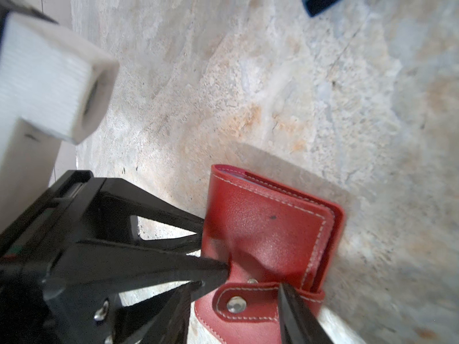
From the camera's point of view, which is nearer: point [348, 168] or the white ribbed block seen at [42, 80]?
Of point [348, 168] and the white ribbed block seen at [42, 80], the camera is closer to the white ribbed block seen at [42, 80].
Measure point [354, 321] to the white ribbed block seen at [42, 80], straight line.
The Euclidean distance from point [354, 321] to the white ribbed block seen at [42, 80] measures 0.147 meters.
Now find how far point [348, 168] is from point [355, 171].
The Euclidean distance from point [355, 171] to point [348, 168] measures 0.003 meters.
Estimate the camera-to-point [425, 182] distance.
Point [425, 182] appears at a camera distance of 0.067 meters.
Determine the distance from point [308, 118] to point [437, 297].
Point [308, 118] and point [437, 297] sit about 0.081 meters from each other.
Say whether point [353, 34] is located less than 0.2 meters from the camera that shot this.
Yes.
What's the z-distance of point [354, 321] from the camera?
In this image, the depth of point [354, 321] is roughly 0.082 meters.
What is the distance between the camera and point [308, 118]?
The range from the camera to point [308, 118] is 0.096 meters.
